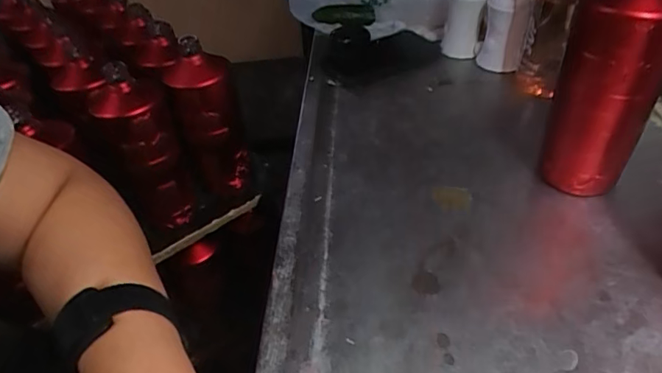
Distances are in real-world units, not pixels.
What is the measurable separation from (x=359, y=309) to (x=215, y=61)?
0.391 meters

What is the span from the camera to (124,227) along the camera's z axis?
1.057 feet

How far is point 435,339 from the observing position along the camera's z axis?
0.374 meters

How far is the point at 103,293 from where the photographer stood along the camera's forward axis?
0.890 ft

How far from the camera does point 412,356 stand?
1.189ft

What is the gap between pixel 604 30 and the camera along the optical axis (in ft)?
1.377

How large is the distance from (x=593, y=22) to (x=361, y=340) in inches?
13.11

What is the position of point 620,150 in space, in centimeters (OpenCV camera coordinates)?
(27.3, -3.4, 46.8)

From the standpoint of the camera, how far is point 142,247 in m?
0.322

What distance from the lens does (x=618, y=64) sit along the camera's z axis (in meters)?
0.420

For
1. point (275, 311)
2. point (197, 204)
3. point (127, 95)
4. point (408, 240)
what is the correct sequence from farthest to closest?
point (197, 204) > point (127, 95) > point (408, 240) > point (275, 311)

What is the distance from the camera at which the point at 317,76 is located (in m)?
0.726

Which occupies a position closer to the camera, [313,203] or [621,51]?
[621,51]

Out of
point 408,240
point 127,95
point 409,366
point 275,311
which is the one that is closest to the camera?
point 409,366

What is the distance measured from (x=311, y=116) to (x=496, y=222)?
297mm

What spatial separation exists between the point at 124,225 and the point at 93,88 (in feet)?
1.244

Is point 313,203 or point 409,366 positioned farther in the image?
point 313,203

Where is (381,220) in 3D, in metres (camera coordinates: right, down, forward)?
(0.051, 0.034, 0.498)

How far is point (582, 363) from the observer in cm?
35.2

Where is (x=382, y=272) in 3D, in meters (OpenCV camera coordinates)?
(0.045, 0.075, 0.433)

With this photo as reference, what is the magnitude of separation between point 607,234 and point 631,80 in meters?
0.137

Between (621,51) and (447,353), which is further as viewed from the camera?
(621,51)

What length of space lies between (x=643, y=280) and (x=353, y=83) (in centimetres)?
46.8
